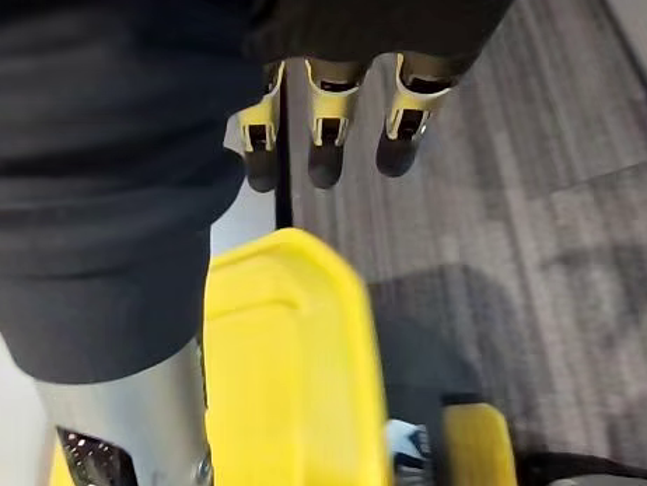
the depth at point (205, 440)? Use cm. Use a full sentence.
Along the camera's viewing axis, point (205, 440) is 7.5cm out.
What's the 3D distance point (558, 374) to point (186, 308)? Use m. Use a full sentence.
The segment joining point (558, 374) and point (186, 308) has a length of 0.550m.
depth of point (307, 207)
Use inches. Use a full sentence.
The estimated depth of point (307, 207) from the camera is 31.2in.
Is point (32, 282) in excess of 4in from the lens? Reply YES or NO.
NO
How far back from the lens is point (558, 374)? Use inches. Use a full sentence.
Point (558, 374) appears at a camera distance of 20.0in.
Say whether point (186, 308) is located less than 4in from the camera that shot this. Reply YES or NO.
YES
